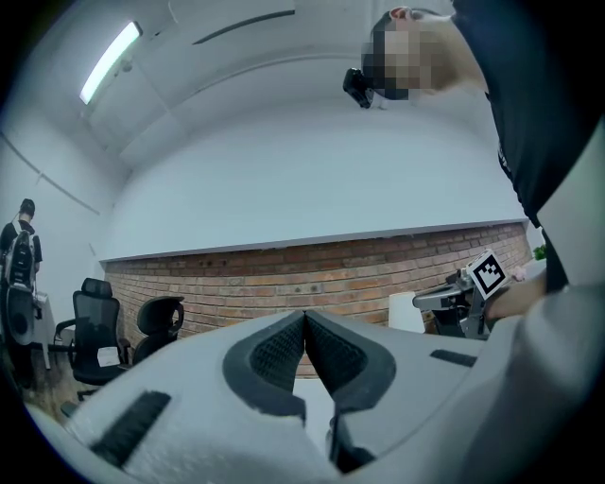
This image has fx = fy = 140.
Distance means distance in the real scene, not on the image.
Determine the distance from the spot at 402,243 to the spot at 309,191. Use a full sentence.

The distance of the spot at 402,243 from the spot at 309,191 is about 60.2 centimetres.

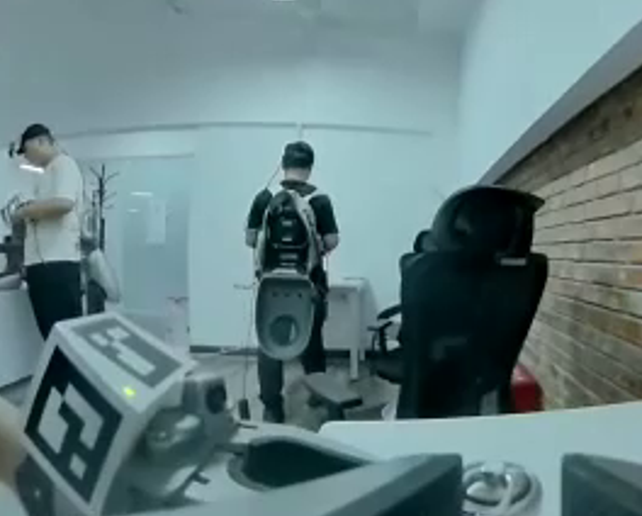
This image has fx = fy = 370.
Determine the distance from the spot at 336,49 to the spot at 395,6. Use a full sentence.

The distance of the spot at 336,49 from the spot at 395,6 is about 65.2 centimetres.

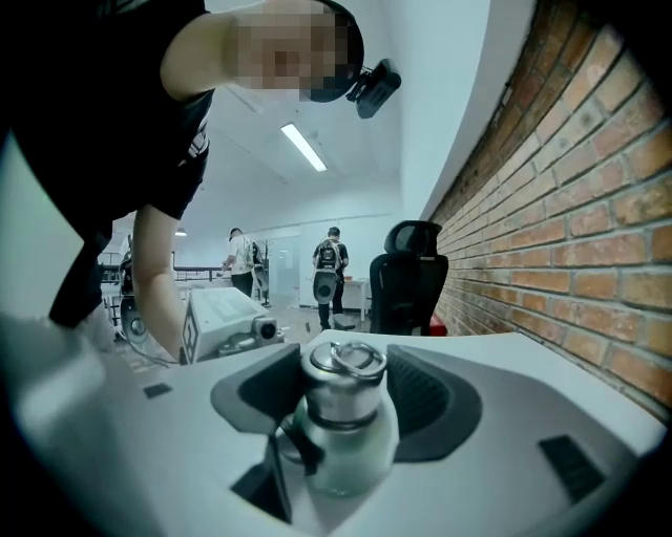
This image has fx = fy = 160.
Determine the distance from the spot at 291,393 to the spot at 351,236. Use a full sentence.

The distance of the spot at 291,393 from the spot at 351,236 is about 328.5 centimetres.

